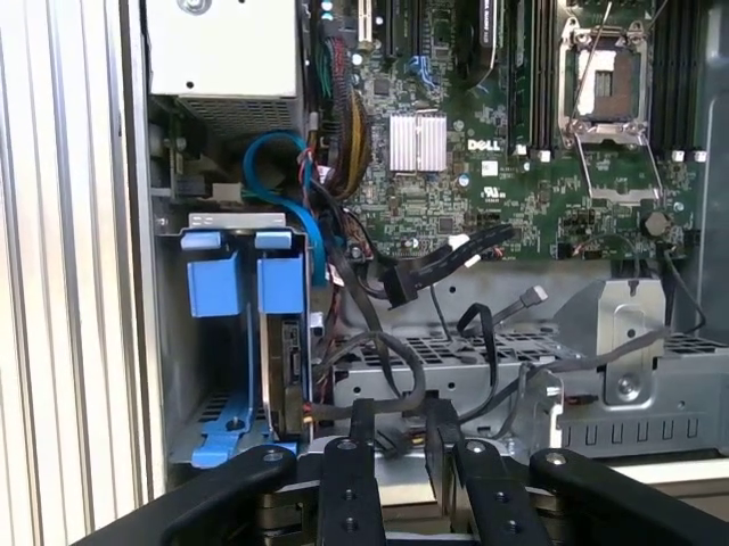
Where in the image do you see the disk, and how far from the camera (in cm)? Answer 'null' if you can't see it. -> 286,369, 22.2 centimeters
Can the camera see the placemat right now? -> No.
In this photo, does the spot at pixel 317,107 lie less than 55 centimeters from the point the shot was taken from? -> Yes.
